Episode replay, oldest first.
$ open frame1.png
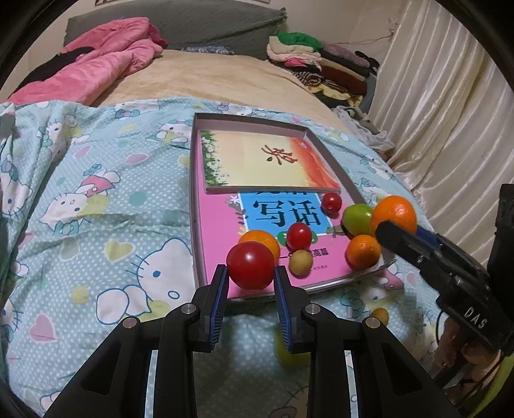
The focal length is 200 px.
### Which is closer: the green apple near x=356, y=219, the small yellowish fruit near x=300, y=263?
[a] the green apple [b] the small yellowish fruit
[b]

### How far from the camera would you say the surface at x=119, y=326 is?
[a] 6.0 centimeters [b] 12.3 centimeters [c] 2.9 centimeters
[a]

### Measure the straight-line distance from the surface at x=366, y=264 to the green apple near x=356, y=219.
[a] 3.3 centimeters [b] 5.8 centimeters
[b]

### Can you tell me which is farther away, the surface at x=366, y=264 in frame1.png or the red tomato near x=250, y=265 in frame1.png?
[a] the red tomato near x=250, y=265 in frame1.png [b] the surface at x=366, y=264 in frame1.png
[b]

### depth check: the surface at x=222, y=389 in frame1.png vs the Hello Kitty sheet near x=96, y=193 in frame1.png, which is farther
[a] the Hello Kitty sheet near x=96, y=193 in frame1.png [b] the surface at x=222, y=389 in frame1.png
[a]

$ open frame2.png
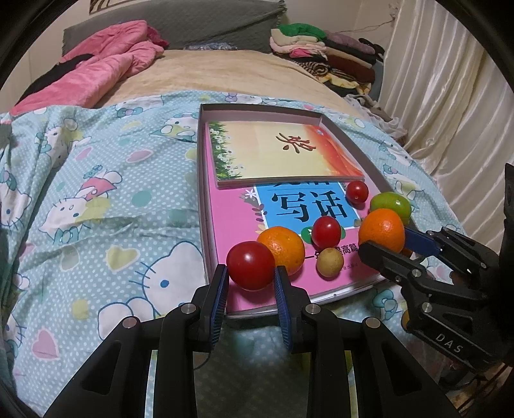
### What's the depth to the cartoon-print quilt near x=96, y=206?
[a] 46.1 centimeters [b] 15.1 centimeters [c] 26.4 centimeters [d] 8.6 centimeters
[b]

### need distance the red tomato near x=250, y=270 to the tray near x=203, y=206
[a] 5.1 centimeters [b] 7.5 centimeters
[b]

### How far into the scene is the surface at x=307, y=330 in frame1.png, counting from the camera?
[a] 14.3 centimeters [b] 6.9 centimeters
[b]

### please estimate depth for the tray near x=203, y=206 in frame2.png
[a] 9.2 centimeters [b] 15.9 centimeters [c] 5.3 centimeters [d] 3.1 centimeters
[b]

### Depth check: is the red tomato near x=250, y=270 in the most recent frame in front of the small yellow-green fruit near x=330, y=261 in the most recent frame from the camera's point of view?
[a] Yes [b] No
[a]

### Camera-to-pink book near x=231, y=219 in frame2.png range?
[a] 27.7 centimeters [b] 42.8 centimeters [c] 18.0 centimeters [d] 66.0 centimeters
[c]

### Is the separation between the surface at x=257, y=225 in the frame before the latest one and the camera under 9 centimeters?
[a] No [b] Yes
[a]

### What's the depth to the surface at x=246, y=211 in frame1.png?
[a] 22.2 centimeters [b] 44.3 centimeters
[a]

